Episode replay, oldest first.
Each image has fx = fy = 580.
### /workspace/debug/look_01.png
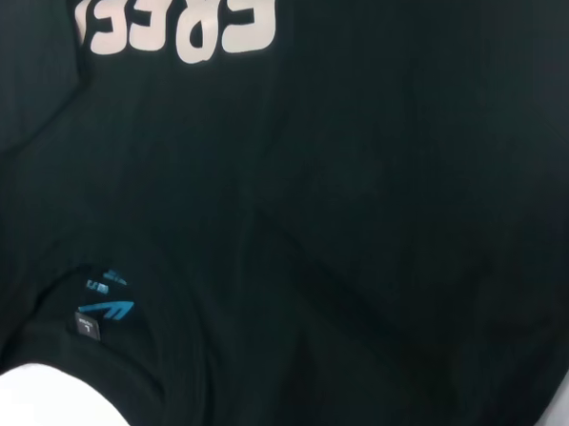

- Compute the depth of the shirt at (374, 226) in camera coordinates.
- 225 mm
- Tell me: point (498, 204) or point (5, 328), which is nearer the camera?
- point (498, 204)
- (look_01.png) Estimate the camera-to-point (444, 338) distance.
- 202 mm
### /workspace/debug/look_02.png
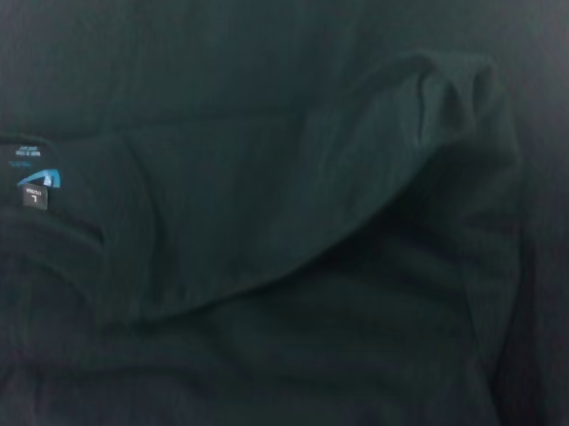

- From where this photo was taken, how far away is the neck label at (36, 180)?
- 353 mm
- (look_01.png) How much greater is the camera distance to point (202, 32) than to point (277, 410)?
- 61 mm
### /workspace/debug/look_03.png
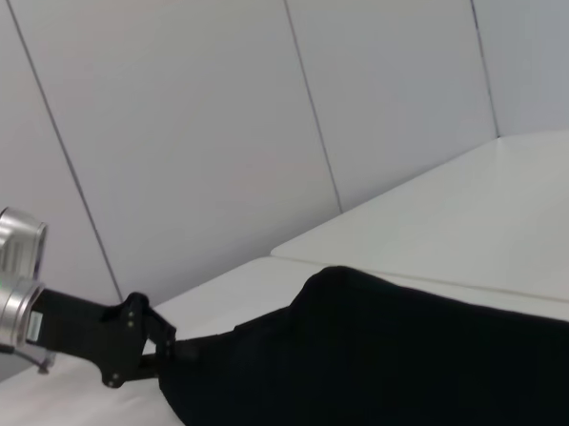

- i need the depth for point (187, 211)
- 859 mm
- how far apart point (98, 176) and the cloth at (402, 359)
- 514 mm
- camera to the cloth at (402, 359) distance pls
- 458 mm
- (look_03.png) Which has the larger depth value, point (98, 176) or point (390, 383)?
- point (98, 176)
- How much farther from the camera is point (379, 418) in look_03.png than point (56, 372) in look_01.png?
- 59 mm
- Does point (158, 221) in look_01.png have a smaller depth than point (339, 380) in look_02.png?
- no
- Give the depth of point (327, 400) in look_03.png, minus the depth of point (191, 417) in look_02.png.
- 178 mm
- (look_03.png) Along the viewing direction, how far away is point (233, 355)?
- 534 mm
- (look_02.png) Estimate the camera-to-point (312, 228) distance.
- 261 mm
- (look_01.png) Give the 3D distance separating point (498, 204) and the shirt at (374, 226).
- 47 mm
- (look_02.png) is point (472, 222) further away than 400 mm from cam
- no
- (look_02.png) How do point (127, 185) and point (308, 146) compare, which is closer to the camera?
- point (308, 146)
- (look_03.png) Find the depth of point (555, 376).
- 381 mm
